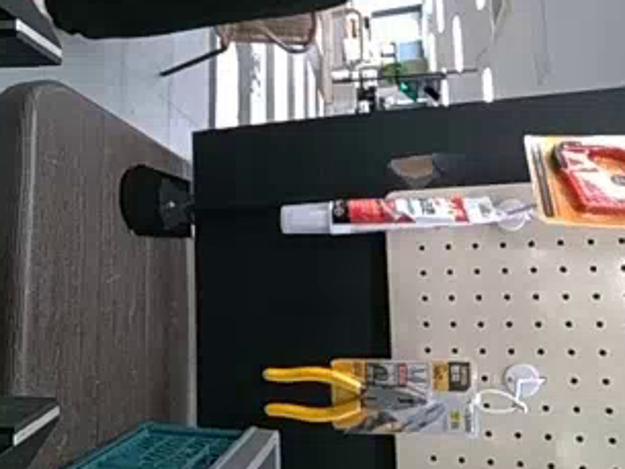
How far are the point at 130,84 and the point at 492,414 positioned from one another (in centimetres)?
159.4

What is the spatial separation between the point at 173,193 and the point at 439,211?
31.4cm

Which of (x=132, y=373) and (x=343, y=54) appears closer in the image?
(x=132, y=373)

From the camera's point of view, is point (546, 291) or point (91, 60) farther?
point (91, 60)

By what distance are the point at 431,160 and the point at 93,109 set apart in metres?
0.390

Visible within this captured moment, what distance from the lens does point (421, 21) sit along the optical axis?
4298mm

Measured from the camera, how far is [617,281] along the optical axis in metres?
0.491

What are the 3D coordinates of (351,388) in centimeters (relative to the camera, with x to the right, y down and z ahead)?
(3.6, 14.8, 43.0)

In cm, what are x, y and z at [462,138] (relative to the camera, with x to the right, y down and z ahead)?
(18.3, -11.9, 56.0)

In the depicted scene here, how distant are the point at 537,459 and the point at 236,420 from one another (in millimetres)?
342

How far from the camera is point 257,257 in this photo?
0.581 m

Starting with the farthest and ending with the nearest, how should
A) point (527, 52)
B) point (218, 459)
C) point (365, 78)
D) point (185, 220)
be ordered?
1. point (365, 78)
2. point (527, 52)
3. point (185, 220)
4. point (218, 459)

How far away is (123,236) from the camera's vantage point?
454mm

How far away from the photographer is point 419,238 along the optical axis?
0.532 metres

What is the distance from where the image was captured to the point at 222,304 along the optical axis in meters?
0.581

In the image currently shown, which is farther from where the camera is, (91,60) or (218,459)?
(91,60)

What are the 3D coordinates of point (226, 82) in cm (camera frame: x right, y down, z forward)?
(-46.7, -82.1, 235.7)

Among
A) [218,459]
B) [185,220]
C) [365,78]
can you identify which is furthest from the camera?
[365,78]

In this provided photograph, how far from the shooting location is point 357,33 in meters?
4.155

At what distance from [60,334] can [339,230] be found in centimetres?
28.5

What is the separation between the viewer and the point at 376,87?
13.708 ft

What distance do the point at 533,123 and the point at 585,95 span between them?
0.066m

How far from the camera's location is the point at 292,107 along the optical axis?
356.3cm
